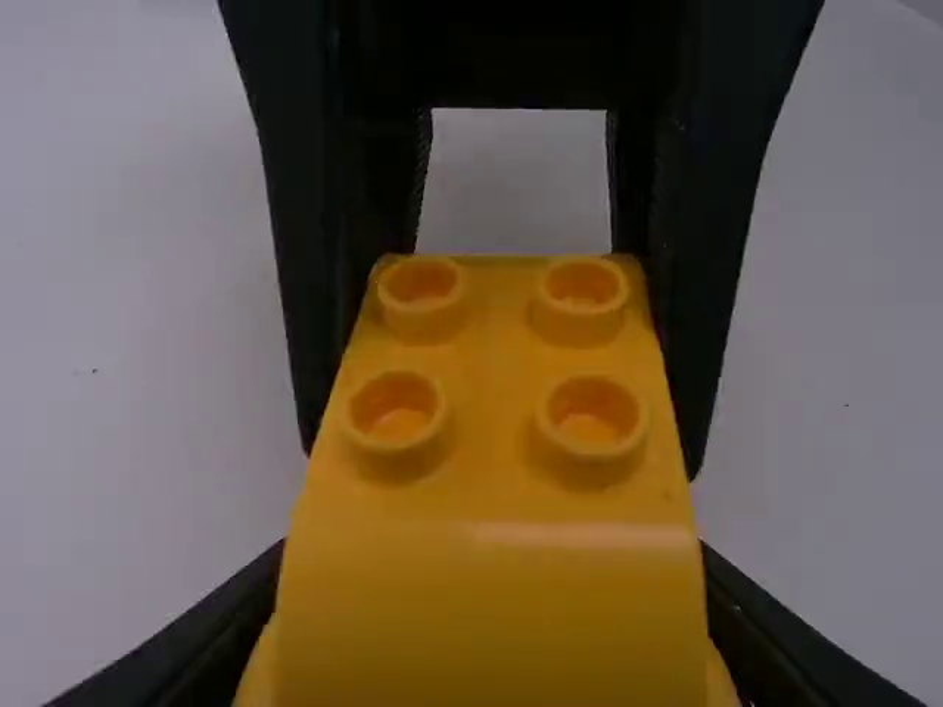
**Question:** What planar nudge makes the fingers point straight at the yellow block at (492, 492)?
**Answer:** 0 centimeters right and 4 centimeters up.

